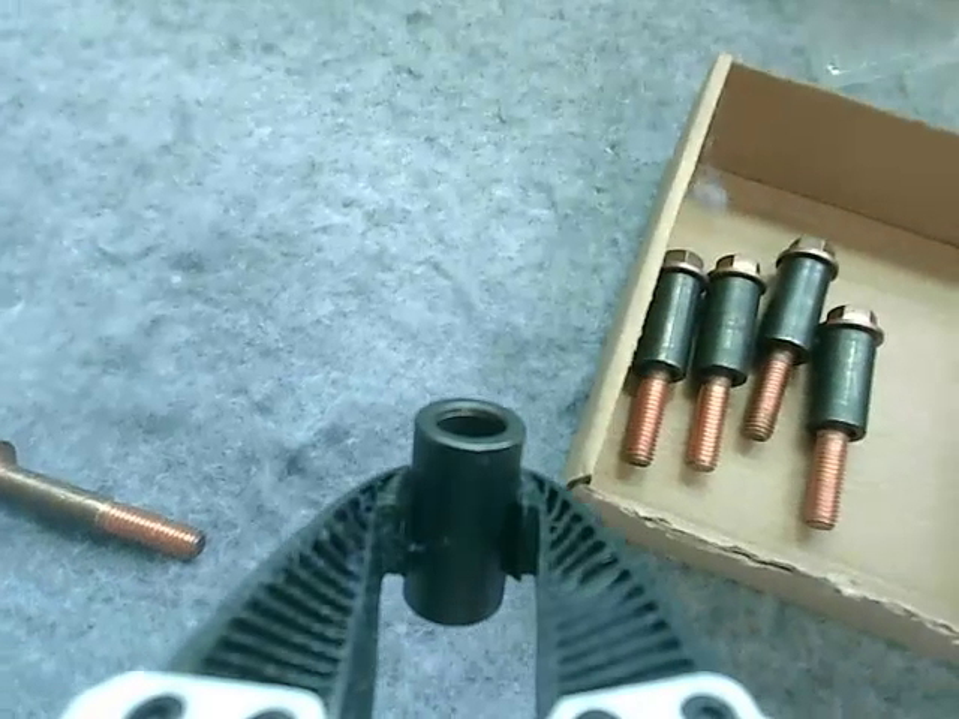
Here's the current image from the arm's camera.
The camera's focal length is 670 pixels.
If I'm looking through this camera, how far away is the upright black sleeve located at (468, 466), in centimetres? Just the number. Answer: 11.3
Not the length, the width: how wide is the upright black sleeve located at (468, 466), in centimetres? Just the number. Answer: 1.9
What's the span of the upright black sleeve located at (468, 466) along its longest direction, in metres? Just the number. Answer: 0.041
